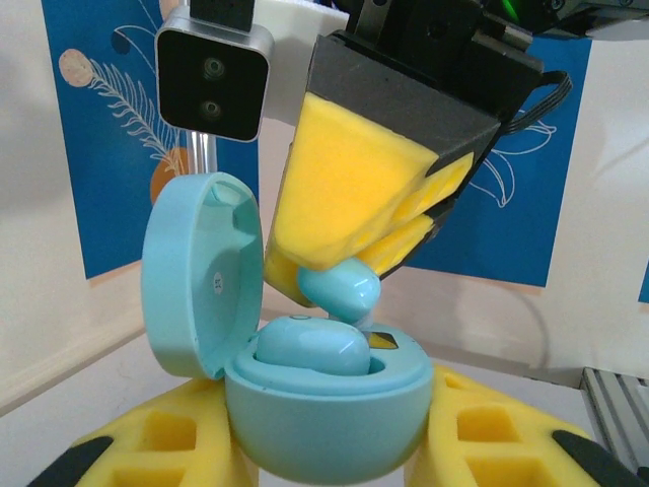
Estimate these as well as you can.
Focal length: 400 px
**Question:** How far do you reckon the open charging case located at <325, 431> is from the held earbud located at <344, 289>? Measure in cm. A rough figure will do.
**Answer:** 3

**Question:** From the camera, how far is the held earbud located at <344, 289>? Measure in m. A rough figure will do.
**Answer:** 0.09

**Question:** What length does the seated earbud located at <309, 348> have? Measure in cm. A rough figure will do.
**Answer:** 2

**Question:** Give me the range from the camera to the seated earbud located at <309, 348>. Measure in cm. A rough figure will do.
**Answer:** 7

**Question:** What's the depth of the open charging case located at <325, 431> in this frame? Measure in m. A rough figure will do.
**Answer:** 0.07

